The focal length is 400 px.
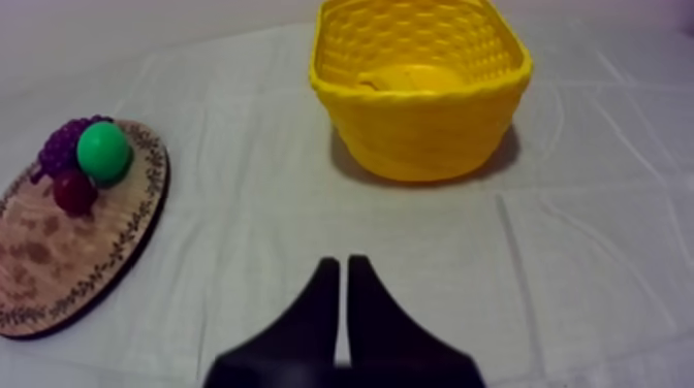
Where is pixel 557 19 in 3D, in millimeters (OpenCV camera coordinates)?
(331, -294, 563)

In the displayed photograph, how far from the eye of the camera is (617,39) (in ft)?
1.72

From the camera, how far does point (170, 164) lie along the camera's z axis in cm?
40.0

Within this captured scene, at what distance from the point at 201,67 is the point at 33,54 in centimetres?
44.8

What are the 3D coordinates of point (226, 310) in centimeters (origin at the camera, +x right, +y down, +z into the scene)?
(-10.0, 8.7, 28.4)

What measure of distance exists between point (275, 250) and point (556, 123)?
316mm

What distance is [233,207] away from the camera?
0.35 meters

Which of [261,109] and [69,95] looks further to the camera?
[69,95]

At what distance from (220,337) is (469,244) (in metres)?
0.20

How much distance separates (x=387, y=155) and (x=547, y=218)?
14.7 centimetres

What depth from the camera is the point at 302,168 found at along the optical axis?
37.6 cm

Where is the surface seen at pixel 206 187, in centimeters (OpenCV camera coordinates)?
(-14.9, -0.8, 37.2)

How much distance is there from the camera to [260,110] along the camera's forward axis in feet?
1.46

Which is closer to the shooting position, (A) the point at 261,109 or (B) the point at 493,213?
(B) the point at 493,213

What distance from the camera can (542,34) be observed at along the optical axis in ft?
1.73

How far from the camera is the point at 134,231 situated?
0.33 meters

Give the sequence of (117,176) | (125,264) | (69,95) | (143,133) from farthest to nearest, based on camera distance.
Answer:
(69,95), (143,133), (117,176), (125,264)

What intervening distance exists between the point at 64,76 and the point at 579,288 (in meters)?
0.89

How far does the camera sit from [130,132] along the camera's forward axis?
432 mm

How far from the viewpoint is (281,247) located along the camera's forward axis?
0.32 m

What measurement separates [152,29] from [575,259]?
699 millimetres

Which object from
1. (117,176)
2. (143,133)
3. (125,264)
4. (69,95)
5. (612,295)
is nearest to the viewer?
(612,295)

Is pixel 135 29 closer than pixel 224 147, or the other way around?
pixel 224 147
